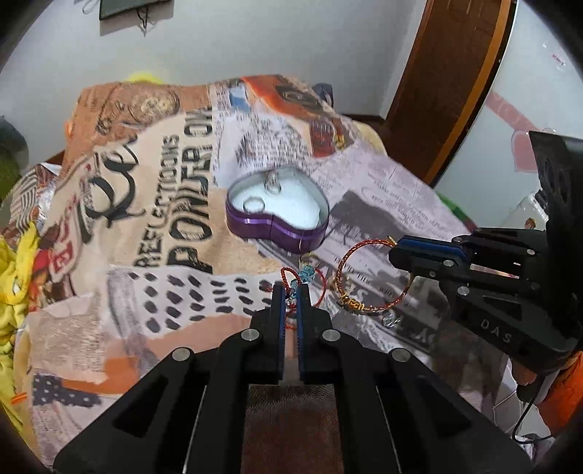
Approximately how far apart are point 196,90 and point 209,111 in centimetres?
41.9

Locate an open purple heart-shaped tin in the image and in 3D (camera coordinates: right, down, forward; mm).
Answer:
[276,228], at (-14, -6, 202)

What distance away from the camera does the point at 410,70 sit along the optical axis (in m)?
1.400

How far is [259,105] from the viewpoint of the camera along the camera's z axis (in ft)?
1.686

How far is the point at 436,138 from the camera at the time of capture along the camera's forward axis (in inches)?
58.27

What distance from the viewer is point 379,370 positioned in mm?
63

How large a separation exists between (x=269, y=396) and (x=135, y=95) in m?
0.610

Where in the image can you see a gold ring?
(310, 259)

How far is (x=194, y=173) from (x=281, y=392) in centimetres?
23.4

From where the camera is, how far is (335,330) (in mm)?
82

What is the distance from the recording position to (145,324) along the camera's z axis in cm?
11.4

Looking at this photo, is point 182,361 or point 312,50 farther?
point 312,50

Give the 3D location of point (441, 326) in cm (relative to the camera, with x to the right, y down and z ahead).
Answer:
(13.8, 8.4, 16.1)

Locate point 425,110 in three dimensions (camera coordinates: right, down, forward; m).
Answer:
(1.150, -1.077, 1.467)

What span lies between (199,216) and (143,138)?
6.57 inches

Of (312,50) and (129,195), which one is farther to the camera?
(312,50)

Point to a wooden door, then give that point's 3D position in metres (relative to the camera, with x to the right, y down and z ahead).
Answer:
[444, 91], at (1.235, -1.163, 1.217)

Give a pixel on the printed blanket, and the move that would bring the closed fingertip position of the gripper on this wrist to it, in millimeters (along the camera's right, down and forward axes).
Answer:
[174, 299], offset (-82, 10, 6)

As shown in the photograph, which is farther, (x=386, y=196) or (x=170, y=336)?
(x=386, y=196)

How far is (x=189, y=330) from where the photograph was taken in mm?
124

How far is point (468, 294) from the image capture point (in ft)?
0.275
